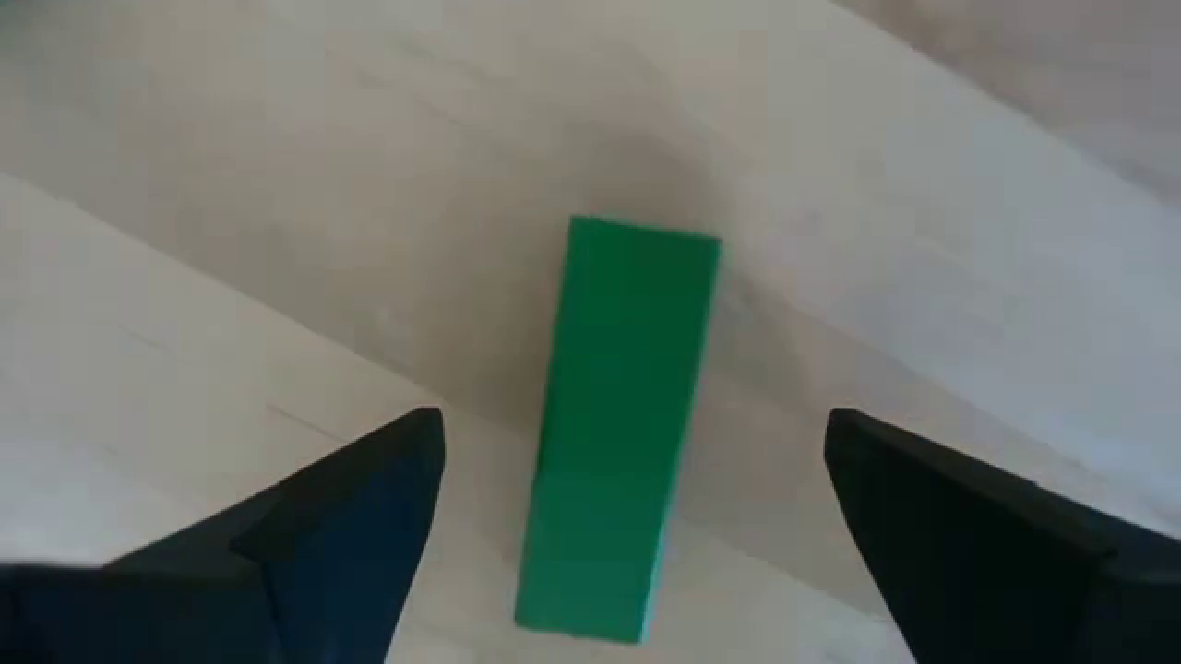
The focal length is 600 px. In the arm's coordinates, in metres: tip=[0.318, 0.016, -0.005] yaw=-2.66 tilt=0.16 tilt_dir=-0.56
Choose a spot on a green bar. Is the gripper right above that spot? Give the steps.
Green bar: at (619, 425)
Where the gripper would land: (646, 428)
Gap right in the image ≈ -0.005 m
Gap up in the image ≈ 0.005 m
Image right, in the arm's axes = (cos(yaw), sin(yaw)) = (cos(-2.66), sin(-2.66)) = (-0.886, -0.463)
Image up, in the arm's axes = (-sin(yaw), cos(yaw)) = (0.463, -0.886)
Move = gap right × image right + gap up × image up = -0.005 × (-0.886, -0.463) + 0.005 × (0.463, -0.886) = (0.007, -0.002) m
Target = tip + move = (0.318, 0.016) + (0.007, -0.002) = (0.325, 0.014) m
Distance to move = √(0.007² + (-0.002)²) = 0.007 m
Lined up (within 0.02 m)? 0.007 < 0.02, so yes
